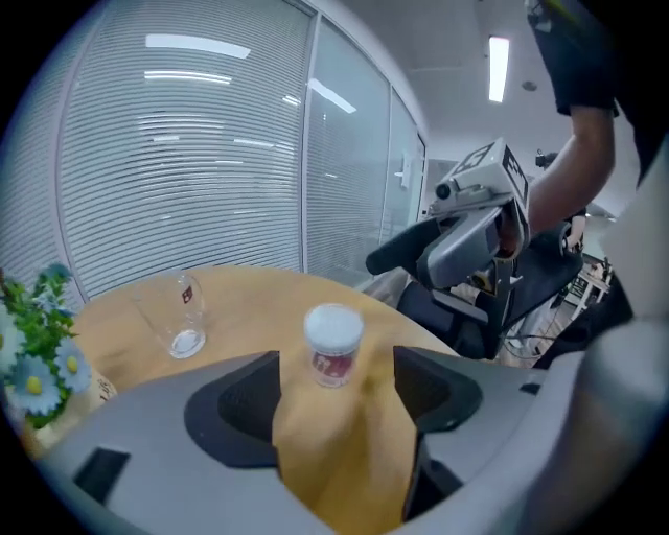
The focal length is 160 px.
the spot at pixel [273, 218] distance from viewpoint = 73.5 cm
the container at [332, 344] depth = 13.1 cm
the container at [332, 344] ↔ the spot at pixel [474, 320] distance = 60.2 cm
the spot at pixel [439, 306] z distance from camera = 51.3 cm
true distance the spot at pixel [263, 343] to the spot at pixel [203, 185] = 63.5 cm
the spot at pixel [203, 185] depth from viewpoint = 45.0 cm
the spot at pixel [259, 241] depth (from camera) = 71.4 cm
